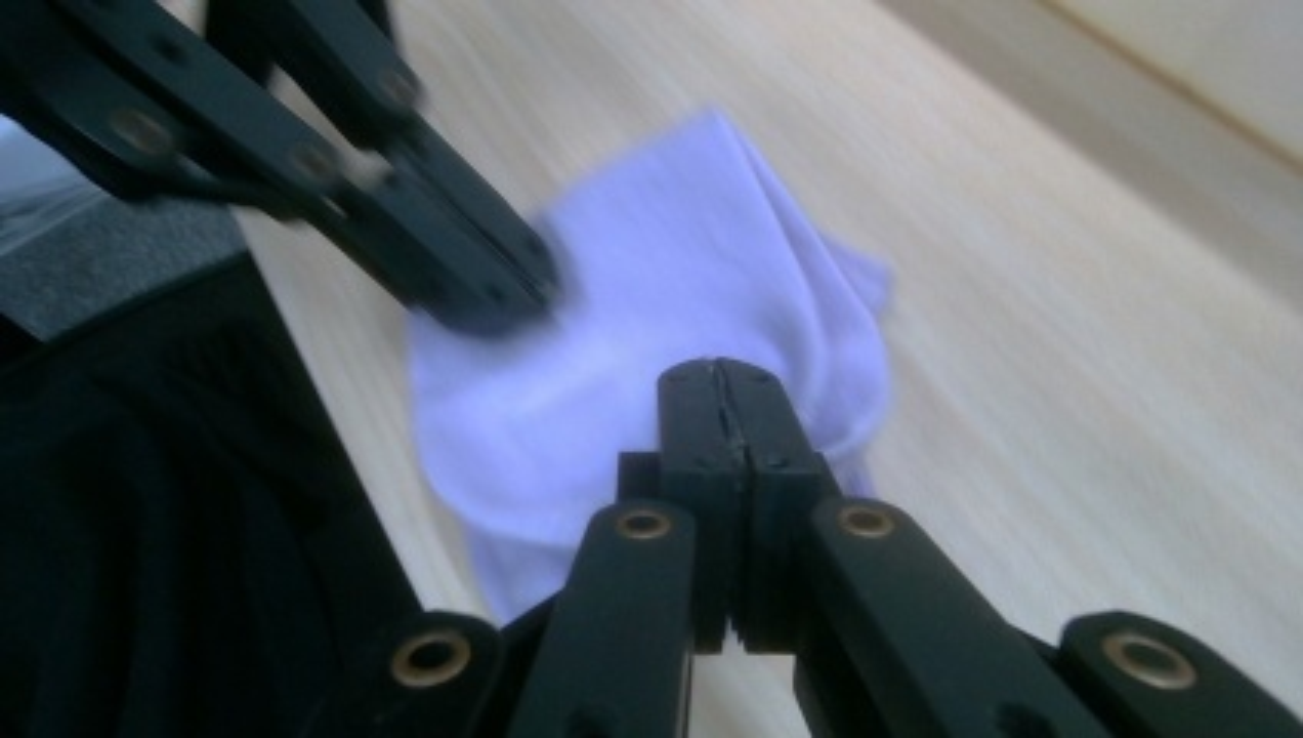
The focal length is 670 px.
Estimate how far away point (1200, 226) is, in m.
0.14
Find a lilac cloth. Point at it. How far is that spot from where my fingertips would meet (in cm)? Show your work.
Where the fingertips would meet: pixel (702, 420), depth ~ 11.2 cm
Lilac cloth: pixel (702, 272), depth ~ 11.6 cm
Ahead = object depth - fingertip depth = 11.6 - 11.2 = 0.4 cm
Right of the fingertips ~ 0.0 cm
Down from the fingertips ~ -2.5 cm
Total distance = sqrt(ahead**2 + right**2 + down**2) = sqrt(0.4**2 + 0.0**2 + (-2.5)**2) = 2.5 cm
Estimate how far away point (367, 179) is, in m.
0.11
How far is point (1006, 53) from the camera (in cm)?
16.9
